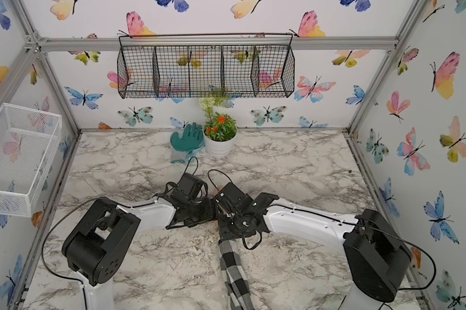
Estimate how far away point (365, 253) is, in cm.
45.5
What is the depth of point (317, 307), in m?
0.806
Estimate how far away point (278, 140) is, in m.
1.202
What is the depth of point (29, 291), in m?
0.835
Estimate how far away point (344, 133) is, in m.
1.253
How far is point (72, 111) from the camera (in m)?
1.192
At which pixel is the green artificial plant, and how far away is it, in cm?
(219, 126), 100.1 cm
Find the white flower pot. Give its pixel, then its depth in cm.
(216, 148), 109.0 cm
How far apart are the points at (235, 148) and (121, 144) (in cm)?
46.7
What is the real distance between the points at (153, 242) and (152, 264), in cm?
6.8
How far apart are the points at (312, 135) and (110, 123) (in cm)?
86.6
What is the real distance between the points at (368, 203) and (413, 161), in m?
0.197
